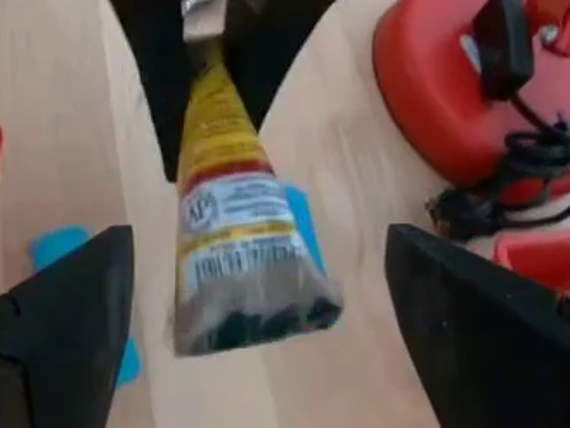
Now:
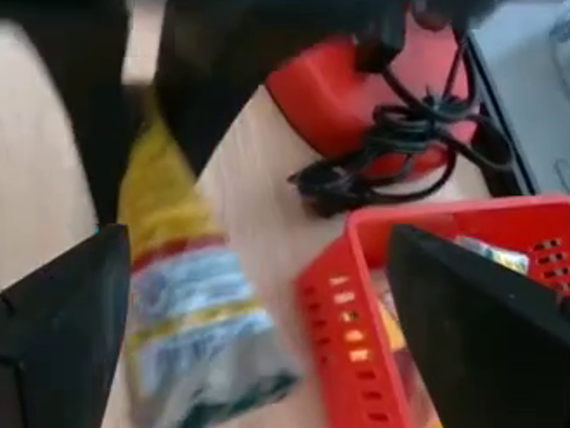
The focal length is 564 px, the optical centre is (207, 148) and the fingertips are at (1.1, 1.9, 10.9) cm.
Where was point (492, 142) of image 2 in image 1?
out of view
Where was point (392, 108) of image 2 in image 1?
[524, 134]
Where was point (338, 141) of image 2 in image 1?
[471, 168]
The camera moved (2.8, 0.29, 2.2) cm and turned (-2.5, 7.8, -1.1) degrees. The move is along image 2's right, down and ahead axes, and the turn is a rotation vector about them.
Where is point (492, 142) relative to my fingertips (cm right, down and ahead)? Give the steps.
In image 1: out of view, so can't triangulate
Depth ≈ 29.4 cm
Right of the camera = (x - centre x) · depth / focal length = (492 - 207) · 29.4 / 564 = 14.9 cm
Down from the camera = (y - centre y) · depth / focal length = (142 - 148) · 29.4 / 564 = -0.3 cm
Offset = (right, down, depth) - fingertips = (14.9, -0.3, 29.4) - (1.1, 1.9, 10.9) = (13.8, -2.2, 18.5) cm
Is that point where the fingertips would close? no
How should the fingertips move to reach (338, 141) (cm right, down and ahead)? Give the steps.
In image 1: (471, 168)
Lens distortion: small
With the camera's turn undone = (471, 168) rotated by (2.5, -7.8, 1.1) degrees = (382, 147)
Disparity in x = 382 - 338 = 44 px
Pixels from centre = 382 - 207 = 175 px
Depth = (focal length · move right - pixels from centre · move ahead) / disparity = (564 · 2.8 - 175 · 2.2) / 44 = (1579.2 - 385) / 44 = 1194.2 / 44 = 27.1 cm
Right of the camera = (x - centre x) · depth / focal length = (338 - 207) · 27.1 / 564 = 6.3 cm
Down from the camera = (y - centre y) · depth / focal length = (141 - 148) · 27.1 / 564 = -0.3 cm
Offset = (right, down, depth) - fingertips = (6.3, -0.3, 27.1) - (1.1, 1.9, 10.9) = (5.2, -2.2, 16.2) cm
Is that point where the fingertips would close? no
